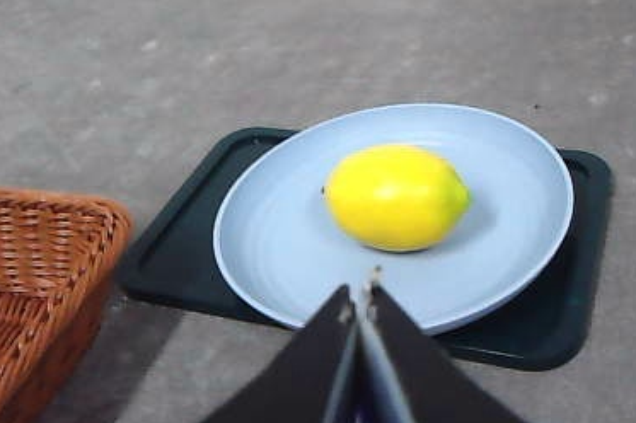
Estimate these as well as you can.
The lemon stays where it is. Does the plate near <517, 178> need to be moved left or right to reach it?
Left.
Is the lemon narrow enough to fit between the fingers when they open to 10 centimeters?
Yes.
